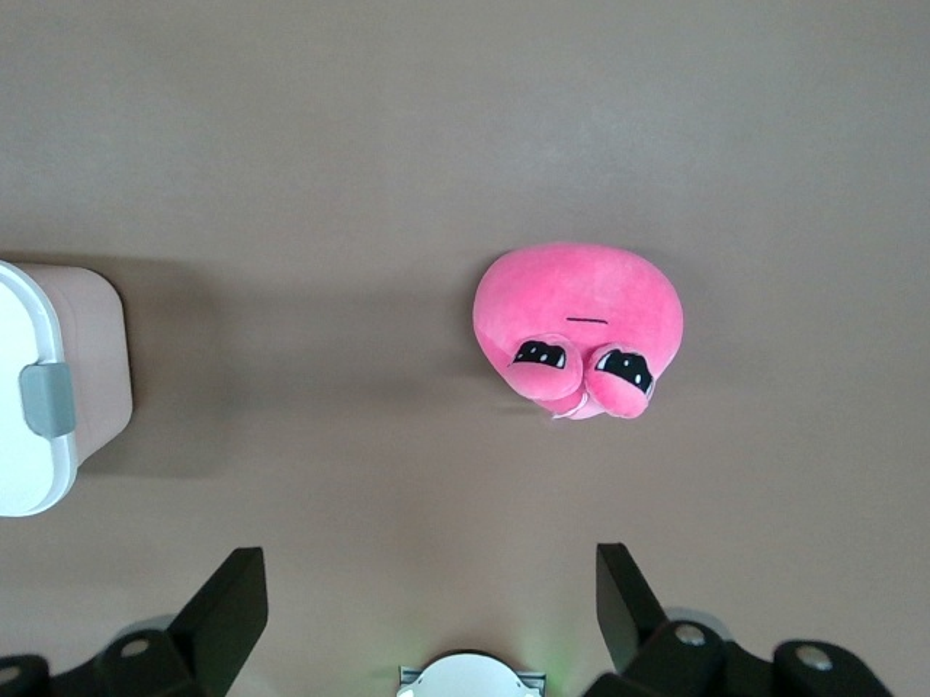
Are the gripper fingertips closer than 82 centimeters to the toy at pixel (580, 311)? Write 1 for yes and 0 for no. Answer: 1
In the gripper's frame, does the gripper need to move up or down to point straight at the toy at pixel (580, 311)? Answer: up
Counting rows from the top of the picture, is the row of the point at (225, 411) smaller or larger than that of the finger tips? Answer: smaller
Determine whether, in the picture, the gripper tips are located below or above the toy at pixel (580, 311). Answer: below
